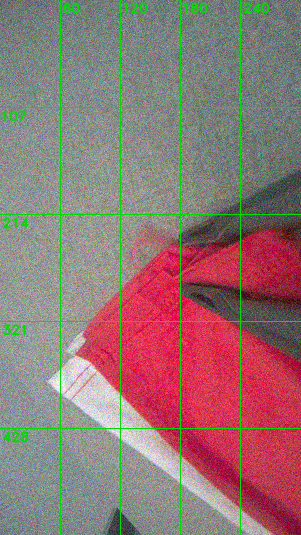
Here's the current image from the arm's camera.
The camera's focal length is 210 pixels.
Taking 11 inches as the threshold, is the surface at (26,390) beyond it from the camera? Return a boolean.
false
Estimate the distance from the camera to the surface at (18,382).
In this image, the depth of the surface at (18,382) is roughly 6.4 inches.
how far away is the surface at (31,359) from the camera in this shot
The z-distance from the camera to the surface at (31,359) is 6.0 inches.
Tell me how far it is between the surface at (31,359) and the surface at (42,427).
In the real scene, the surface at (31,359) and the surface at (42,427) are separated by 3.2 inches, point to point.
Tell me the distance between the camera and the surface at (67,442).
The surface at (67,442) is at a depth of 6.9 inches.
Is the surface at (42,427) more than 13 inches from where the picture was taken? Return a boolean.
false
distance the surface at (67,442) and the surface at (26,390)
Taking depth into account, the surface at (67,442) and the surface at (26,390) are 2.4 inches apart.
